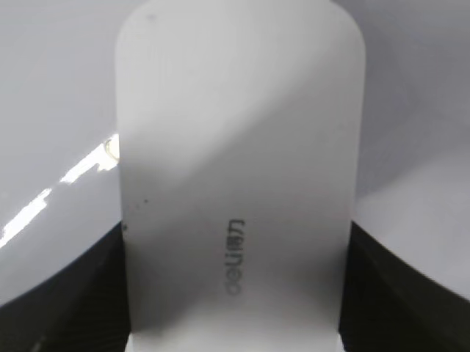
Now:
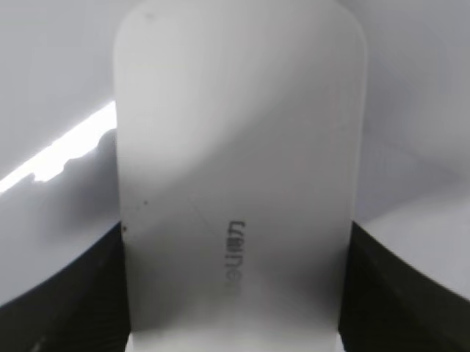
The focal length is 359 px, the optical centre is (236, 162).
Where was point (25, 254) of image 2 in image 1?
[91, 227]
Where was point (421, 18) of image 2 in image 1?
[425, 9]
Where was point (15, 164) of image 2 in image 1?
[81, 155]
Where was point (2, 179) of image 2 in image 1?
[71, 167]
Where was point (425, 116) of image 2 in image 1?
[435, 100]
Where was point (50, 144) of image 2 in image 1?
[106, 138]
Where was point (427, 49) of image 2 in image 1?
[432, 37]
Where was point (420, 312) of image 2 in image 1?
on the gripper
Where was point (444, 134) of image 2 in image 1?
[455, 116]
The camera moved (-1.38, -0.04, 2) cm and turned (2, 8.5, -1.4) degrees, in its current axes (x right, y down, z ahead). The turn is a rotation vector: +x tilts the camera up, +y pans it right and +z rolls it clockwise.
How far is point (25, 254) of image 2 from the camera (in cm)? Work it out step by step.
In image 1: (91, 227)
Lens distortion: small
Corrected for the turn = (91, 227) rotated by (-2, -8.5, 1.4) degrees = (21, 241)
Shift in y = 241 − 254 = -13 px
Pixels from centre = 241 − 162 = 79 px
Depth = (focal length × move down − pixels from centre × move ahead) / shift = (359 × (-0.04) − 79 × 2) / (-13) = (-14.36 − 158) / (-13) = -172.36 / (-13) = 13.3 cm
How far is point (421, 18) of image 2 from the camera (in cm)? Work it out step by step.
In image 1: (425, 9)
Lens distortion: small
Corrected for the turn = (425, 9) rotated by (-2, -8.5, 1.4) degrees = (363, 36)
Shift in x = 363 − 421 = -58 px
Pixels from centre = 363 − 236 = 127 px
Depth = (focal length × move right − pixels from centre × move ahead) / shift = (359 × (-1.38) − 127 × 2) / (-58) = (-495.42 − 254) / (-58) = -749.42 / (-58) = 12.9 cm
